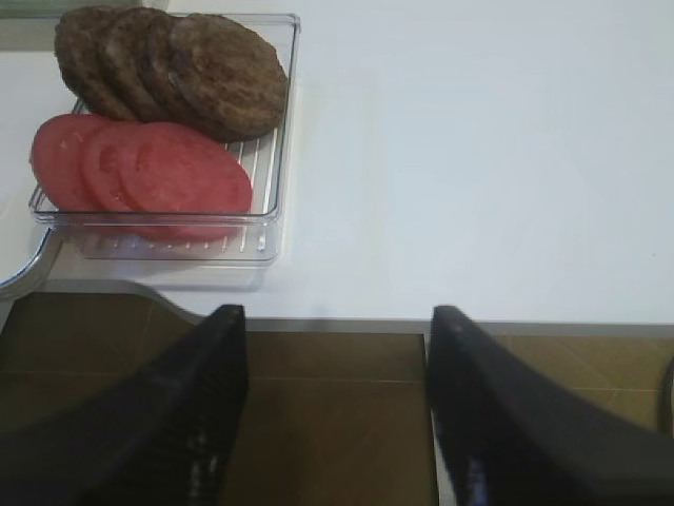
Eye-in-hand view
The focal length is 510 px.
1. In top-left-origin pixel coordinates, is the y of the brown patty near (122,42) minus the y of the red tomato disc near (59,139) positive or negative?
Negative
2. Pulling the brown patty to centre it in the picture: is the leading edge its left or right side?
Right
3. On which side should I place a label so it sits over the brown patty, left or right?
Left
